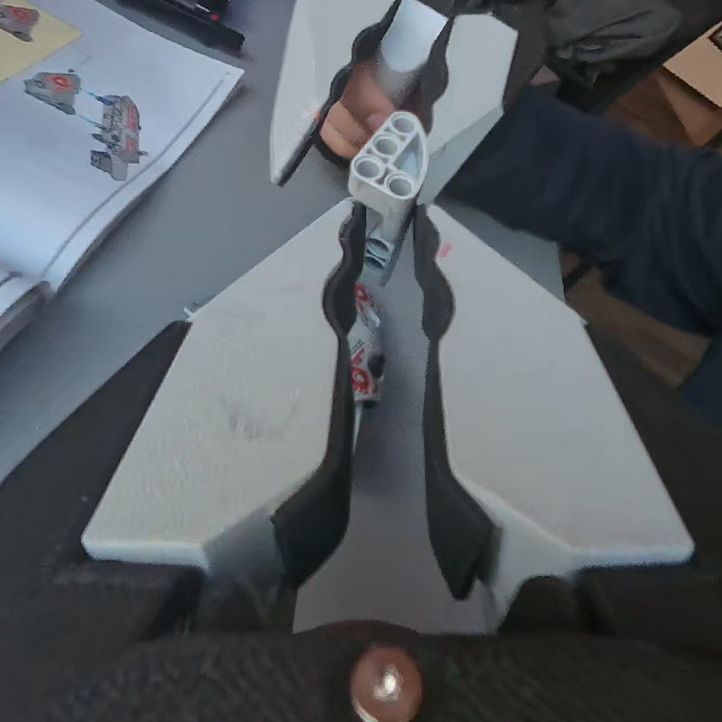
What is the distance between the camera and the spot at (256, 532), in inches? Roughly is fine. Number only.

3

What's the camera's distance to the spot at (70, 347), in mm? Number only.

201

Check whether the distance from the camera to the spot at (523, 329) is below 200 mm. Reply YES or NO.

YES

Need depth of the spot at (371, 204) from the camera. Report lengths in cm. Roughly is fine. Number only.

13

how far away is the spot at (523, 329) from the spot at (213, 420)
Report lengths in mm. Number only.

47

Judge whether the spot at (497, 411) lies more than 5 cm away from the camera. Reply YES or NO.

YES

